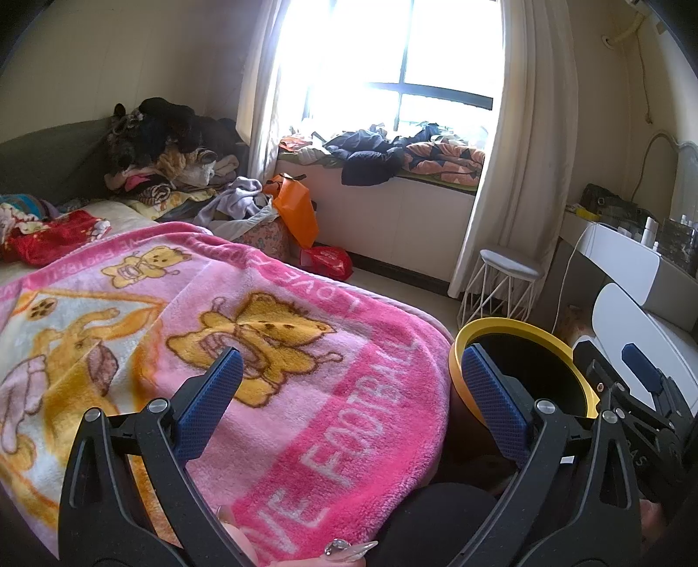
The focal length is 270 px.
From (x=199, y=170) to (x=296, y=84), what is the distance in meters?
1.06

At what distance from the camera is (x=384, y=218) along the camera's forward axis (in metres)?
1.61

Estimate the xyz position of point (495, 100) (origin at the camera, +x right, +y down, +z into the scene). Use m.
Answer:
(0.713, -0.862, 0.950)

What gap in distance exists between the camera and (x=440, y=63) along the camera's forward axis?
1.64 metres

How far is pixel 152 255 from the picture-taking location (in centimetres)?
51.4

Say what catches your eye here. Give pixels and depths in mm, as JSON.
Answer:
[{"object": "pink bear blanket", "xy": [327, 415], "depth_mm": 246}]

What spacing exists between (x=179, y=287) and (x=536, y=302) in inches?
64.35

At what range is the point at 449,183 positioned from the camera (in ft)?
4.47

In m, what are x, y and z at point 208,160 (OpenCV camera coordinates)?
(-0.908, -0.756, 1.449)

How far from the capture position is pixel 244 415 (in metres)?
0.22

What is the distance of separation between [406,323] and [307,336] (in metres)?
0.15

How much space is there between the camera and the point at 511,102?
91.1 cm

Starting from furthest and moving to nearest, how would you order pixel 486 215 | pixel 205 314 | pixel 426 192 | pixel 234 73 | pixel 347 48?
pixel 347 48 > pixel 234 73 > pixel 426 192 > pixel 486 215 > pixel 205 314

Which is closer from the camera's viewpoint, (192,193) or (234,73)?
(192,193)

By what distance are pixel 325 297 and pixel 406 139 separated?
4.594 ft

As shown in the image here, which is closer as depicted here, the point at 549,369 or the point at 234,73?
the point at 549,369

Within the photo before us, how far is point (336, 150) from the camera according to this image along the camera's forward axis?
163.9 cm

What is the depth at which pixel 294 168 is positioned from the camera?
5.780ft
